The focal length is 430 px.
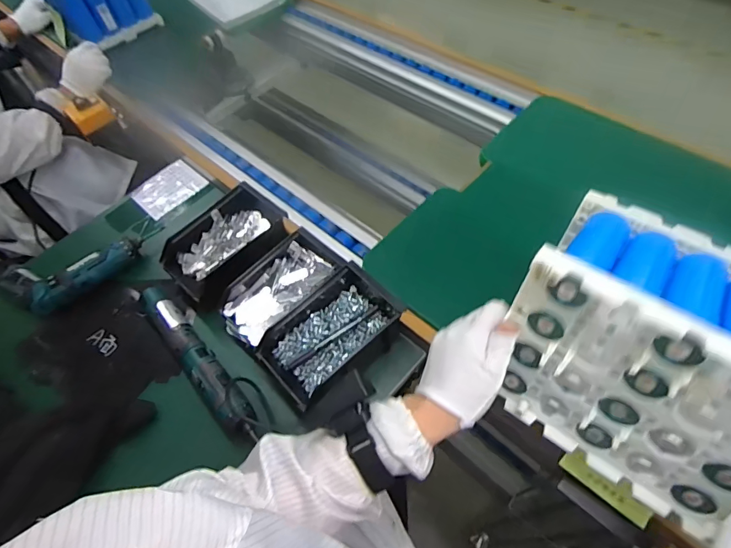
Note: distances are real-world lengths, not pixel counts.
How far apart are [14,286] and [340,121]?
891 mm

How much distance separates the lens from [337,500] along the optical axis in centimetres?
38.6

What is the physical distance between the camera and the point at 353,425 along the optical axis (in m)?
0.41

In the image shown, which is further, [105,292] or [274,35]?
[274,35]

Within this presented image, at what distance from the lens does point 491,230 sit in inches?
27.94

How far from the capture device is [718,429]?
1.081ft

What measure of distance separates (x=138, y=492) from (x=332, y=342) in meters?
0.32

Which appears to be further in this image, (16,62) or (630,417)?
(16,62)

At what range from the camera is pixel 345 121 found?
1.27 metres

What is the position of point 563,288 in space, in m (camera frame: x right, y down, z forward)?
(0.160, 0.012, 0.351)

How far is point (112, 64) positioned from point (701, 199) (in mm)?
1160

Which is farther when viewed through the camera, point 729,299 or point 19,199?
point 19,199

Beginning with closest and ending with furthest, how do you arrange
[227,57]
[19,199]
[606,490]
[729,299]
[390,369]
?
1. [729,299]
2. [606,490]
3. [390,369]
4. [19,199]
5. [227,57]

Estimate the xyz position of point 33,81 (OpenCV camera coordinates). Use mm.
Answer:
(-1000, -579, 1302)

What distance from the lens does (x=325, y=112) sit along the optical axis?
4.088 feet

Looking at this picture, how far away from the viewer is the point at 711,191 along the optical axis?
0.66 metres

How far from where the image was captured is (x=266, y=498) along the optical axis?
37.4cm

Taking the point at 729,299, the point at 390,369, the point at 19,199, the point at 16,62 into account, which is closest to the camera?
the point at 729,299

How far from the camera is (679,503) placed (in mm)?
376

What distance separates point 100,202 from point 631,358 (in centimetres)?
108.0

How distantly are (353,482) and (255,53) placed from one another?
1.05 m

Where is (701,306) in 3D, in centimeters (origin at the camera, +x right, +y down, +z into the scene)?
(26.8, 2.6, 34.6)

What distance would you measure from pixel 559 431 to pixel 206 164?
717mm
